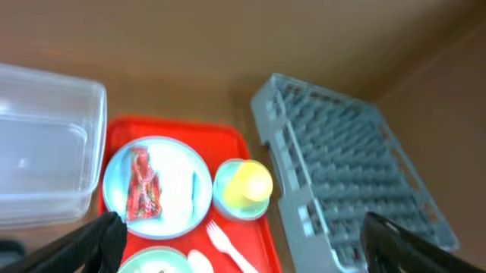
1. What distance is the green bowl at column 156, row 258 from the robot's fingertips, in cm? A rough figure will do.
approximately 31 cm
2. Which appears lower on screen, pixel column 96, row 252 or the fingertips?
pixel column 96, row 252
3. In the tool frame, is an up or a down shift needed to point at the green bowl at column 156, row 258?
down
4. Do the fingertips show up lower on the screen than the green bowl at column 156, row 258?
no
